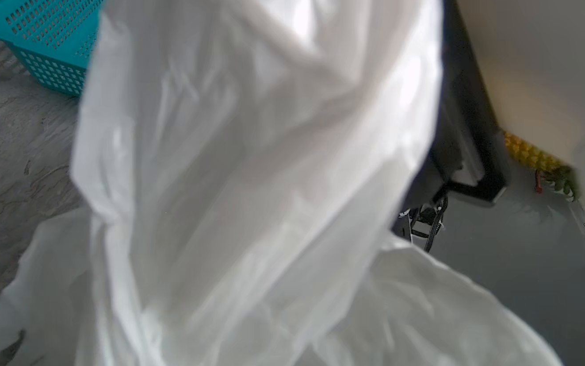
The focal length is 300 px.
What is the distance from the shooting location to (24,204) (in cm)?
33.7

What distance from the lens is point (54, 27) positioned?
45.3 cm

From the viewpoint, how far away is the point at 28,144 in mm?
374

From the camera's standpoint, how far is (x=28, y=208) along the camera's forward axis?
0.337m

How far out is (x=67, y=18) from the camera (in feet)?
1.562

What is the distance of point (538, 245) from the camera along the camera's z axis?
2.068ft

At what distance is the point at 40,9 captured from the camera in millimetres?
417
